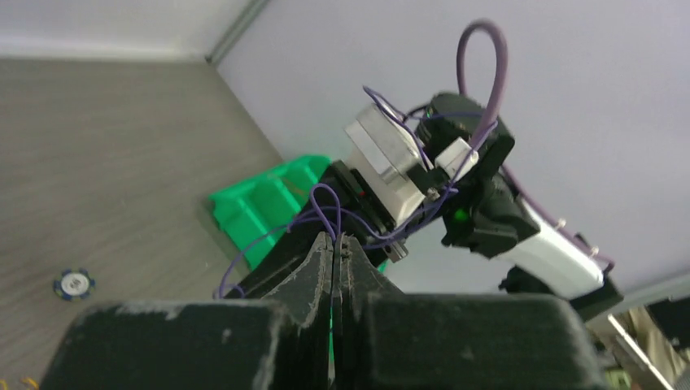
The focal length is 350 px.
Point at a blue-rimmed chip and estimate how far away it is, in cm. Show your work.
Location: (72, 286)
Opposite edges: (62, 272), (86, 296)
Size in pixels = √((86 - 62)² + (296 - 272)²) = 34 px
Real size ≈ 4.0 cm
Distance from the camera = focal length × real size / size in pixels = 350 × 4.0 / 34 = 41.2 cm
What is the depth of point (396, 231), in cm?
23.9
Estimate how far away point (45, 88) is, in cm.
52.3
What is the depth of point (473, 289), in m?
0.88
